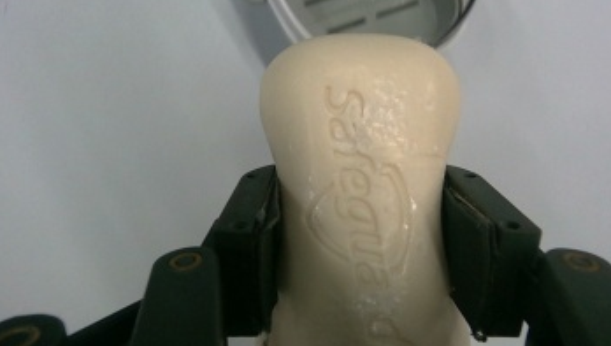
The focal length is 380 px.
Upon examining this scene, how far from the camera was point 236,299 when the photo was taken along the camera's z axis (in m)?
0.076

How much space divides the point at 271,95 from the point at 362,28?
0.441 ft

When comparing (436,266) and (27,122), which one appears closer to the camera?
(436,266)

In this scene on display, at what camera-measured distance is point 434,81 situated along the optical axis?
0.087 meters

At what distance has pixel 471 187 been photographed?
87mm

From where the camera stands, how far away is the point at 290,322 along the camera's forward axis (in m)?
0.087

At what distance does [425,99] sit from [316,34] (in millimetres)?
130

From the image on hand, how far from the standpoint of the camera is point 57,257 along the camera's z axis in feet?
0.647

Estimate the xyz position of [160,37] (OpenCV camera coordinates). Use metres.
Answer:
(-0.078, -0.074, 0.211)

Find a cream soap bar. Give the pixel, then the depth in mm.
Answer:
(362, 201), 83 mm

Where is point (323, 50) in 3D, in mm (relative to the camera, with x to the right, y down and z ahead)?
(4, -28, 88)

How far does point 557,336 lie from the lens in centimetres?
6.0

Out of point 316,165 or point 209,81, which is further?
point 209,81

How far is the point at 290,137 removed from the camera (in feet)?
0.285

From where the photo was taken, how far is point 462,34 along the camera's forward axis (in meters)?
0.210

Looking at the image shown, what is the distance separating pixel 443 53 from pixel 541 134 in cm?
7.0
